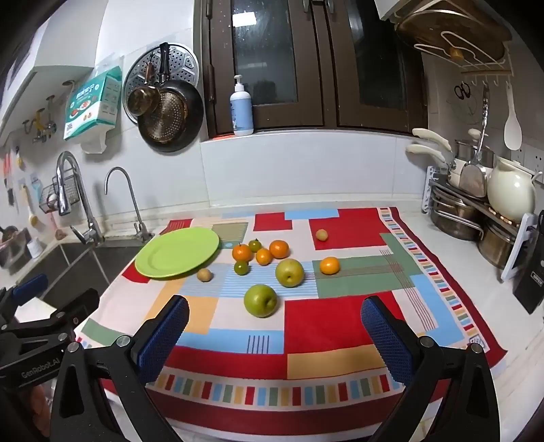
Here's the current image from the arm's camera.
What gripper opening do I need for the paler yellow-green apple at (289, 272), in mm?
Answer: 50 mm
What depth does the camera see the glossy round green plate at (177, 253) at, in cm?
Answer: 47.8 cm
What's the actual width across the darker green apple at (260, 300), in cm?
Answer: 5.1 cm
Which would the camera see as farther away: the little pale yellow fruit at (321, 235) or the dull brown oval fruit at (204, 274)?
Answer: the little pale yellow fruit
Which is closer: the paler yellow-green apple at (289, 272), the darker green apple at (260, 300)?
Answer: the darker green apple
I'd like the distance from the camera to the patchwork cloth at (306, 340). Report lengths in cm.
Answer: 26.2 cm
